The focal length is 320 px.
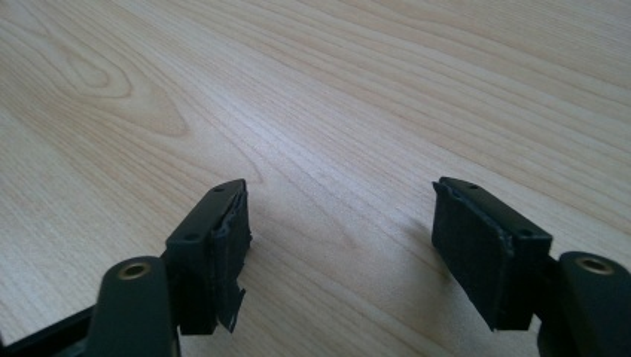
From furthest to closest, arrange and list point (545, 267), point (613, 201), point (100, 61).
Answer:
point (100, 61) > point (613, 201) > point (545, 267)

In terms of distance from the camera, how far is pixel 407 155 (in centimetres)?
12.6

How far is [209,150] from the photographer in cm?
12.7

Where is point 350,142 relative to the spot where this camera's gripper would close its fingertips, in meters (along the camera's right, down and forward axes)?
(0.005, -0.021, 0.017)

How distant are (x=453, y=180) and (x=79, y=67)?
171mm

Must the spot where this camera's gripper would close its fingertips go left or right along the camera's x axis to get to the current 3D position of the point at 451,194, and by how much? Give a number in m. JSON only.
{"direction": "right", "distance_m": 0.026}

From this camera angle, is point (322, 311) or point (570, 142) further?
point (570, 142)

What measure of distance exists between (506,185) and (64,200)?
0.531ft

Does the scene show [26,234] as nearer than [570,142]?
Yes

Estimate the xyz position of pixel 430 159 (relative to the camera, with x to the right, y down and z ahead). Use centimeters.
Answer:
(4.5, -0.7, 12.5)

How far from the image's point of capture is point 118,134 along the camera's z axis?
0.431ft

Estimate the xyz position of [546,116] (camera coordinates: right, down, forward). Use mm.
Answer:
(98, -26, 136)

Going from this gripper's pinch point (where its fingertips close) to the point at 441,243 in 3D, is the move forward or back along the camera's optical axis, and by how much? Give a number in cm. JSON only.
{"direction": "back", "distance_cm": 1.7}

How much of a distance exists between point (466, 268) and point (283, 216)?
0.06 metres

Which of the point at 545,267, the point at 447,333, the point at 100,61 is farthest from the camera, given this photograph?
the point at 100,61

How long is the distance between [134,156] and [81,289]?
1.97 inches

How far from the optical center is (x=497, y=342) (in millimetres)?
92

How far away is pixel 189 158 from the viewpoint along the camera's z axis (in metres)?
0.12

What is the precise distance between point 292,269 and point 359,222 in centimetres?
2.8

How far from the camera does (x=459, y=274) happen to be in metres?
0.08

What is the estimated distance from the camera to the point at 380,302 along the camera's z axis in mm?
98

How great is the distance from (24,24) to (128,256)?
15.4 cm

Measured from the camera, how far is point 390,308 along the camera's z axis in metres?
0.10

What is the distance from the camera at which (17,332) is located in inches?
3.72

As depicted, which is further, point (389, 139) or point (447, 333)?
point (389, 139)

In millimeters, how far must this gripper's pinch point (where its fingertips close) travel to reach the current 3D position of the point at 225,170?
45

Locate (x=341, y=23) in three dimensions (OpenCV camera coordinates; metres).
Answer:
(0.014, -0.081, 0.169)
